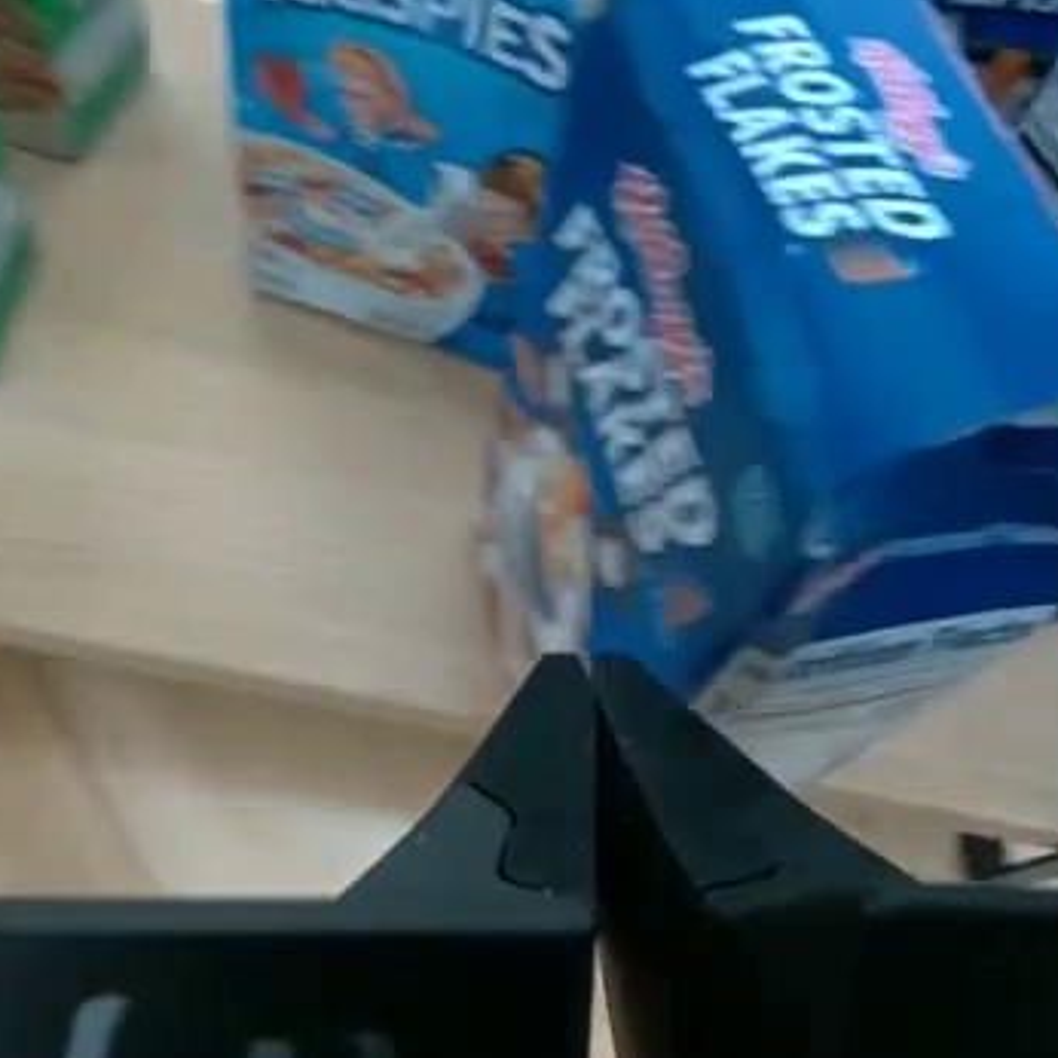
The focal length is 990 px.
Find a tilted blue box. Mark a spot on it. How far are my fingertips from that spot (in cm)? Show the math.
Where the fingertips would meet: at (570, 699), depth ≈ 10.9 cm
Tilted blue box: at (833, 374), depth ≈ 8.1 cm
Ahead = object depth - fingertip depth = 8.1 - 10.9 = -2.8 cm
Right of the fingertips ≈ 1.9 cm
Down from the fingertips ≈ -3.1 cm
Distance = √(ahead² + right² + down²) = √((-2.8)² + 1.9² + (-3.1)²) = 4.6 cm
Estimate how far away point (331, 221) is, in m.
0.20
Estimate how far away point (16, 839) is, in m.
0.21
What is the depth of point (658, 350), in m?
0.11
